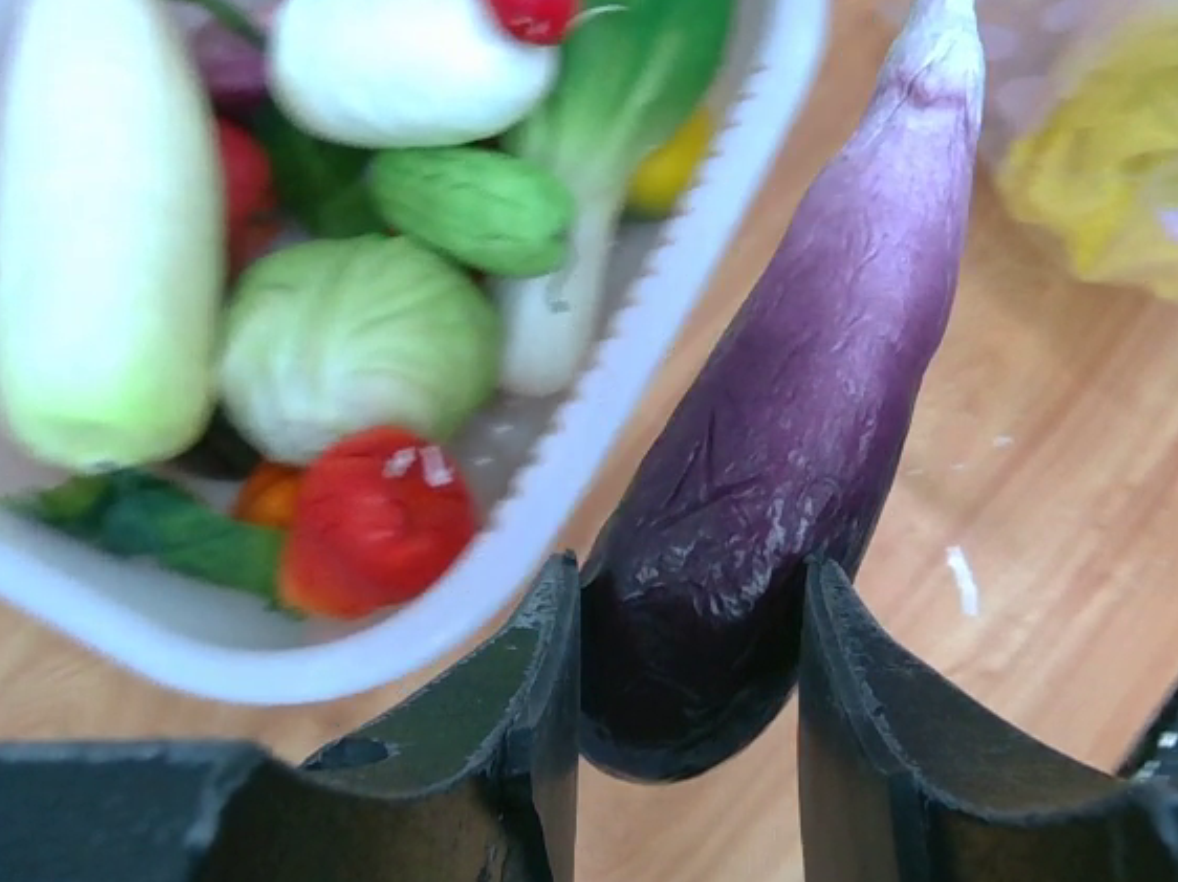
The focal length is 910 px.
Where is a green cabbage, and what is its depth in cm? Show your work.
Position in the image: (361, 327)
Endpoints: (221, 366), (500, 320)
Size in pixels = √((500 - 221)² + (366 - 320)²) = 283 px
Real size ≈ 9.5 cm
Depth = focal length · real size / size in pixels = 910 · 9.5 / 283 = 30.5 cm
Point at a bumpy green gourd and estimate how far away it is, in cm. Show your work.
Position in the image: (472, 202)
Endpoints: (461, 260), (478, 149)
Size in pixels = √((478 - 461)² + (260 - 149)²) = 112 px
Real size ≈ 3.9 cm
Depth = focal length · real size / size in pixels = 910 · 3.9 / 112 = 31.7 cm
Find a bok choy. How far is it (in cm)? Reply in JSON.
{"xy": [644, 49], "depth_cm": 31.9}
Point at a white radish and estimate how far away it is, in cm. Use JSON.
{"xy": [107, 170], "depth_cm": 29.1}
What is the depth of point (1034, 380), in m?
0.453
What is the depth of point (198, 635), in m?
0.267
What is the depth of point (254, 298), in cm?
30.9
